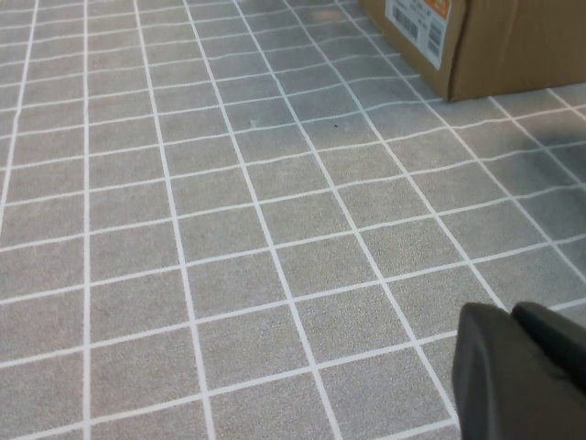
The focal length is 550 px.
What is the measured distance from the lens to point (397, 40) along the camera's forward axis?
467 millimetres

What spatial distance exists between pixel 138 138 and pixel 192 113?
1.84 inches

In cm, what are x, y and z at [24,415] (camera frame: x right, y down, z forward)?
(-10.9, 7.5, 23.0)

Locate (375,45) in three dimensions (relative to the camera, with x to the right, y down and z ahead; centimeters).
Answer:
(7.4, -16.2, 48.4)

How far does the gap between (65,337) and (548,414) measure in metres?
0.24

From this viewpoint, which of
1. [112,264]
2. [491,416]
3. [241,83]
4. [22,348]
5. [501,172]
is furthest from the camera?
[241,83]

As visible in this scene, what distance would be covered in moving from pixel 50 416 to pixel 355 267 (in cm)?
15.6

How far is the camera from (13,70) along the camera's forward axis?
45.6 centimetres

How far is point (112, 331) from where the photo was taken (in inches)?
10.29

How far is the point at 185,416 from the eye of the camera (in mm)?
229

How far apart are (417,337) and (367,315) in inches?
0.99

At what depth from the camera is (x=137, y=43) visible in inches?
19.31

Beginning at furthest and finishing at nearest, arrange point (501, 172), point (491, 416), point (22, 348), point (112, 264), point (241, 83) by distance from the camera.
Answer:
1. point (241, 83)
2. point (501, 172)
3. point (112, 264)
4. point (22, 348)
5. point (491, 416)

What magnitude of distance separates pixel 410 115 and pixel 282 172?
11.3 cm

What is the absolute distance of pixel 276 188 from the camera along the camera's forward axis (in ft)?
1.11

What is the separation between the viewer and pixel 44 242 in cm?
30.7

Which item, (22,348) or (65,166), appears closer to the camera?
(22,348)

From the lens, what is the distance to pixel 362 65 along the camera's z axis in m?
0.46

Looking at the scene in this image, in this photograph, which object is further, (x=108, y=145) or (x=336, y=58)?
(x=336, y=58)

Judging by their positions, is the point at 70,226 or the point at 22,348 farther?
the point at 70,226

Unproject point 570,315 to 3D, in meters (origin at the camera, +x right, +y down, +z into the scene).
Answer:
(0.132, 0.039, 0.264)

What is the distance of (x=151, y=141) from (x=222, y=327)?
0.17m

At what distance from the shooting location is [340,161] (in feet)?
1.18
